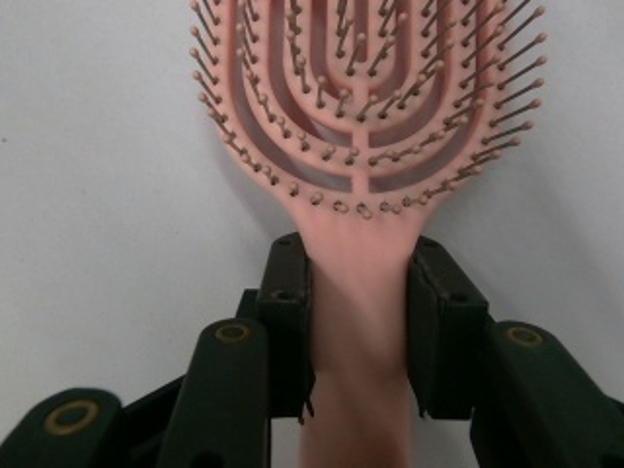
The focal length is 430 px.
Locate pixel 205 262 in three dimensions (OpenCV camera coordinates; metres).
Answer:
(-0.027, 0.007, 0.109)

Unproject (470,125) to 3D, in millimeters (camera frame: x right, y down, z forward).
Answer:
(29, -20, 78)

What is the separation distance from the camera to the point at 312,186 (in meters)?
0.075

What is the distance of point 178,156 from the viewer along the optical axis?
0.107 m

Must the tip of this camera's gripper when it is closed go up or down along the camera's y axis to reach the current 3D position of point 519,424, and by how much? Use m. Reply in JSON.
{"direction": "down", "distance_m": 0.018}

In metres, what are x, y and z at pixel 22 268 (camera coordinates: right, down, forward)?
(-0.075, 0.009, 0.109)

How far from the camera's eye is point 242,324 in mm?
69

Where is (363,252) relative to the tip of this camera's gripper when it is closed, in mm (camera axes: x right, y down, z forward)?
(1, -3, -36)

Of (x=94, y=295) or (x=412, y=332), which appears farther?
(x=94, y=295)

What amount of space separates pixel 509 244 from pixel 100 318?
0.352 ft

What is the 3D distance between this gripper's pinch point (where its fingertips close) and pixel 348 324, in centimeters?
3.6

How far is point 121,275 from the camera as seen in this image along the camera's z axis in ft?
0.358

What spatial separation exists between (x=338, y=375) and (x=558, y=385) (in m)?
0.037

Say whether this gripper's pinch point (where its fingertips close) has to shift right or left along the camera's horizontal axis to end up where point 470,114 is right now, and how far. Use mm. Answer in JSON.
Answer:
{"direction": "right", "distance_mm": 21}

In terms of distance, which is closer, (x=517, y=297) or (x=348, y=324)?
(x=348, y=324)

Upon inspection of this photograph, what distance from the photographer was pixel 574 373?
2.28 inches

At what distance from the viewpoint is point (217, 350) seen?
0.063m

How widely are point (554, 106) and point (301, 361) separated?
8.9 cm

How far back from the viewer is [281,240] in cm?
10.2

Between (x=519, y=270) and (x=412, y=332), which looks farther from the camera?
(x=519, y=270)

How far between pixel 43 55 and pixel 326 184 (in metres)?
0.084

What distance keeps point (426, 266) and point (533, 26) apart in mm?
72

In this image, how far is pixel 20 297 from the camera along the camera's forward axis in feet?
0.360

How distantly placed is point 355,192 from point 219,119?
2.9 cm

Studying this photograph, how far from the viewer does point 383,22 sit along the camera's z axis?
0.247ft
